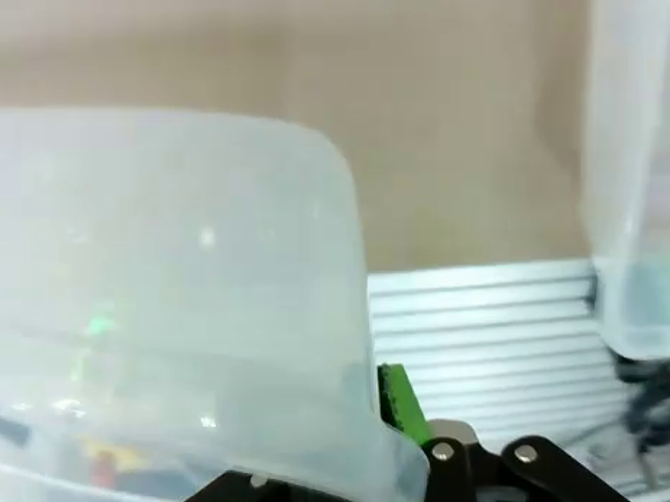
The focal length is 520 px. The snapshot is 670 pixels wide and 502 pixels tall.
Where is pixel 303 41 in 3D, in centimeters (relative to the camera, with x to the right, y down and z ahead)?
(-1.7, -10.4, 24.7)

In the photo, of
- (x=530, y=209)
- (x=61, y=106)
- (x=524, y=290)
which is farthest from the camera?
(x=524, y=290)

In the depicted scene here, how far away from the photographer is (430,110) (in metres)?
0.27

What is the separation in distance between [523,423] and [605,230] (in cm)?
47.0

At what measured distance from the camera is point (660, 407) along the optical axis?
0.63 metres

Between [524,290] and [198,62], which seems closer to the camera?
[198,62]

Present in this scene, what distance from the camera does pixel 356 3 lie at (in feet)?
0.77

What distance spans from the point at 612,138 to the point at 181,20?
24.4 centimetres

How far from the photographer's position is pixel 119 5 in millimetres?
233

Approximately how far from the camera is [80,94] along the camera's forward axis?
26.3 cm

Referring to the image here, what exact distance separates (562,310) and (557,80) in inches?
14.37

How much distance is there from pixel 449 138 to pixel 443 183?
0.03m

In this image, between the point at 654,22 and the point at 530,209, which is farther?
the point at 530,209

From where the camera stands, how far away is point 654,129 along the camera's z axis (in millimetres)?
264

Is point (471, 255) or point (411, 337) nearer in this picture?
point (471, 255)

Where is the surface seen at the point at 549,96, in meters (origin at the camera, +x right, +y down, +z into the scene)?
(0.114, -0.084, 0.258)

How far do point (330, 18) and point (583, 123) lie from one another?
0.490ft

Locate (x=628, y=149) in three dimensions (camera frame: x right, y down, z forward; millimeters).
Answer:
(172, -62, 273)

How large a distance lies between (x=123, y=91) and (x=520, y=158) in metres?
0.22

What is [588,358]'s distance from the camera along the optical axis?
1.960 ft

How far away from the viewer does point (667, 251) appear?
318 millimetres

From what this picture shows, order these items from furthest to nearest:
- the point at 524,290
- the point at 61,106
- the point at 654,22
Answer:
the point at 524,290
the point at 61,106
the point at 654,22

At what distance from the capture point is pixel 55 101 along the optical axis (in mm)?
265
